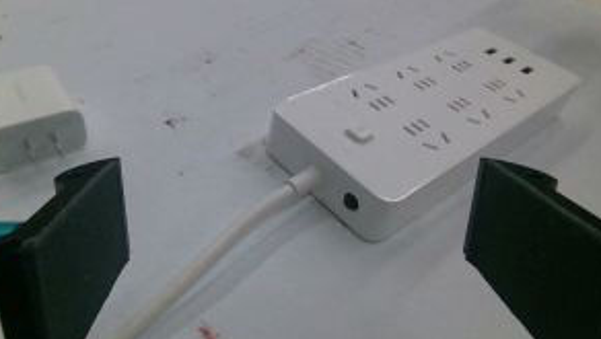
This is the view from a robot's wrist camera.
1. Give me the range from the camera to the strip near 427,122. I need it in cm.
Roughly 25.6 cm.
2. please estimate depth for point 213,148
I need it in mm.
Depth: 254 mm.
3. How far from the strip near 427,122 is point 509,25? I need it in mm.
Roughly 263 mm in a straight line.
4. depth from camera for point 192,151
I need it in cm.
That's 24.9 cm.
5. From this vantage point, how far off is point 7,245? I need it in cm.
Approximately 6.1 cm.
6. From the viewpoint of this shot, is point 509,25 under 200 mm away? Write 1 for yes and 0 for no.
0
